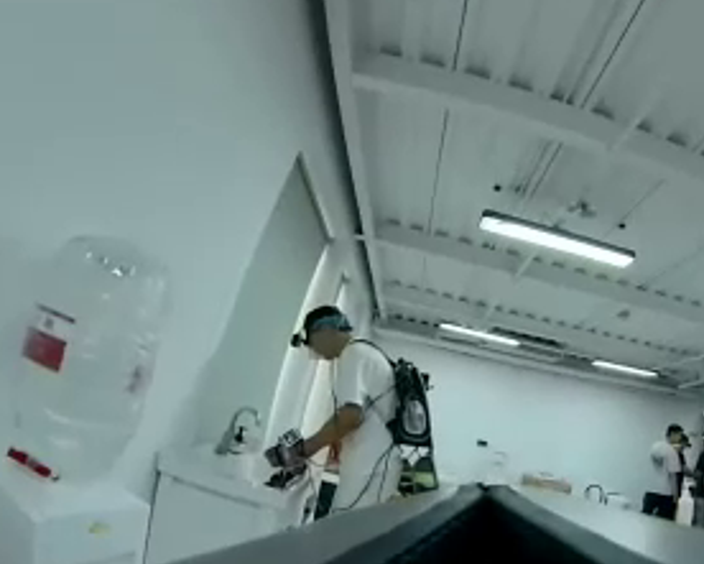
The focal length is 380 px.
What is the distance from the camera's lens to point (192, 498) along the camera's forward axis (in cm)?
137.7

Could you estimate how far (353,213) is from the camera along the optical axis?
3.80 meters

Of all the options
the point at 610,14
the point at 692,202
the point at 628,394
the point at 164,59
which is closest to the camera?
the point at 164,59

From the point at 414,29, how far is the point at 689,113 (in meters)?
1.62

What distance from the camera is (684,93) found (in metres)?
1.41

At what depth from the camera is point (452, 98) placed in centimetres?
195.7

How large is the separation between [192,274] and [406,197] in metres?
2.28

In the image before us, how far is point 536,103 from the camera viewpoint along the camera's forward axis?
6.128ft

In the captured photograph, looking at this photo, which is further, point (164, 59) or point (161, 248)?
point (161, 248)

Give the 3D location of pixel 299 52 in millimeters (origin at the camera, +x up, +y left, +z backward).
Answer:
(1193, 327, -1935)

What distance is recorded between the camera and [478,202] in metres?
3.10

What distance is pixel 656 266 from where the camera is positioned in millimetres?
2848

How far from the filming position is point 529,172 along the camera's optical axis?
98.80 inches

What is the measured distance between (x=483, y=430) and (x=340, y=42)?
15.617ft

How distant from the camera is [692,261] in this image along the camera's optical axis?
8.330 ft

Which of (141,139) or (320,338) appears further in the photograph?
(320,338)

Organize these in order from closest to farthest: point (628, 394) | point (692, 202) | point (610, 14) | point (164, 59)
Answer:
point (164, 59), point (610, 14), point (692, 202), point (628, 394)

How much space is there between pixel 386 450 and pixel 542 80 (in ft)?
6.82

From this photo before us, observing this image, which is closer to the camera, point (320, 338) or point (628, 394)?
point (320, 338)

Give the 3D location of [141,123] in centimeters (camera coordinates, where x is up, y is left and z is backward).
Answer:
(44.2, 62.1, -108.0)

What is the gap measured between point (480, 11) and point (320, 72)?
3.389 ft

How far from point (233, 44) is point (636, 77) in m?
1.90

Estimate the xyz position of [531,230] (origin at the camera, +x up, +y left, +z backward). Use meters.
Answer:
(0.376, -1.250, -2.509)
